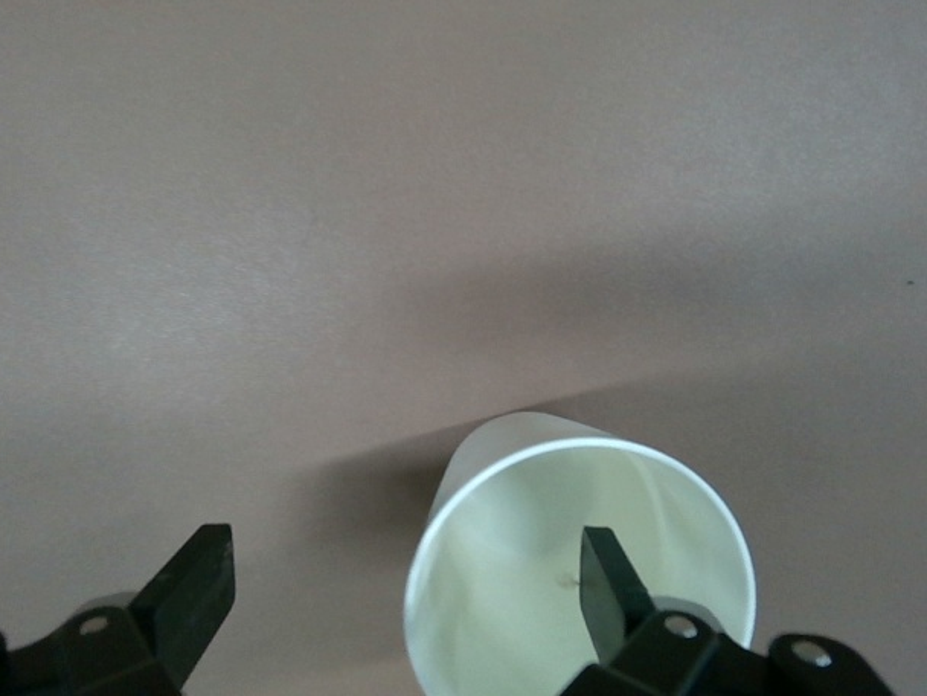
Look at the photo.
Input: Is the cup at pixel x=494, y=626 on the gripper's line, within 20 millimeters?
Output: no
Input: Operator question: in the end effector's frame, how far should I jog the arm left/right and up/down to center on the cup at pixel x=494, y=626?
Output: right by 2.6 centimeters; down by 2.6 centimeters
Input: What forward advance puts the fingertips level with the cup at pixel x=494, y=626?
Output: roughly 1.0 centimeters
